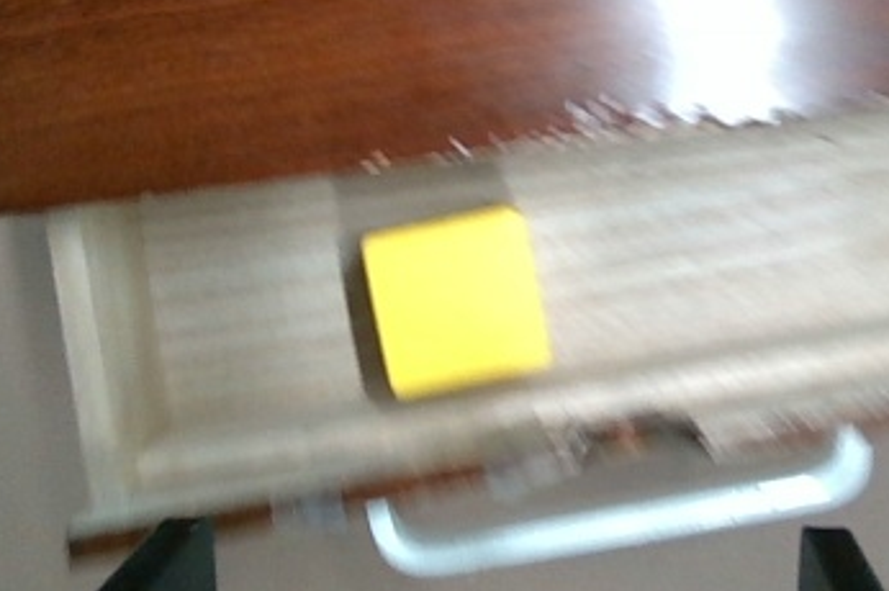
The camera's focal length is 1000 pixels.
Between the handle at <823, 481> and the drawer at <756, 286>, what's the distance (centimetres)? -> About 7.0 cm, straight-line.
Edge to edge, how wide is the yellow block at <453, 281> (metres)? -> Close to 0.054 m.
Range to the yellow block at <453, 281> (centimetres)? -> Maybe 33.4 cm.
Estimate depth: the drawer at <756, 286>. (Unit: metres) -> I'd say 0.358 m.
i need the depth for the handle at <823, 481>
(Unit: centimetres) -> Looks like 33.5 cm.
